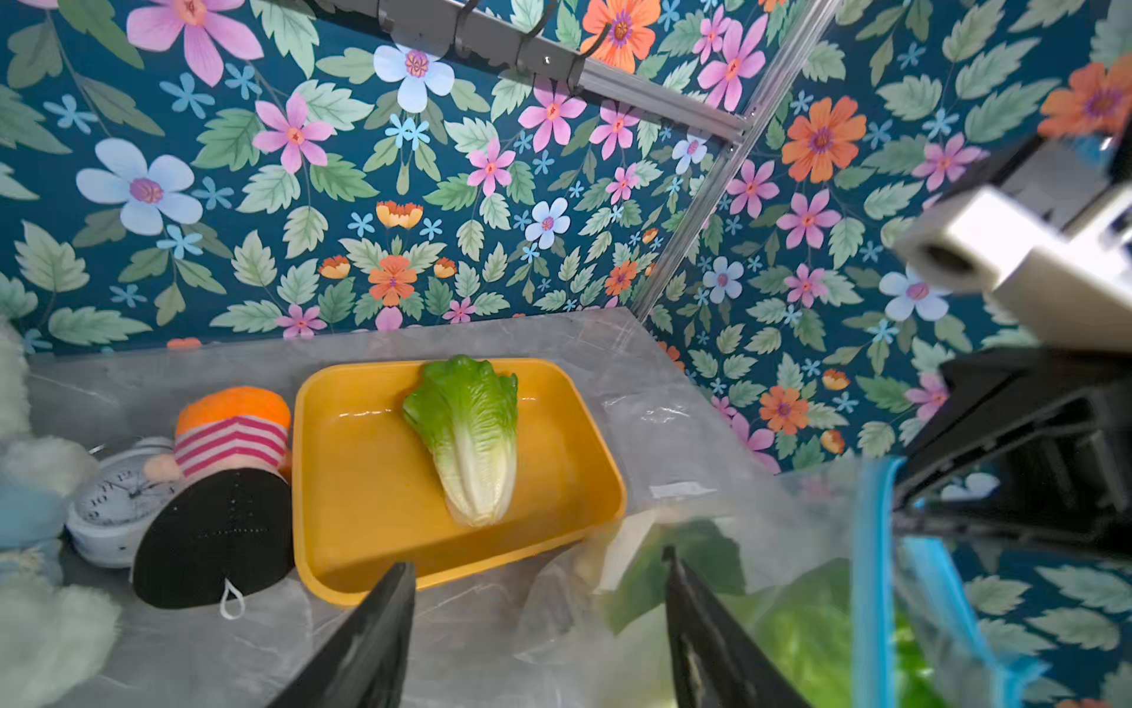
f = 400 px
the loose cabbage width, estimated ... 4.3 inches.
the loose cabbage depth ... 17.3 inches.
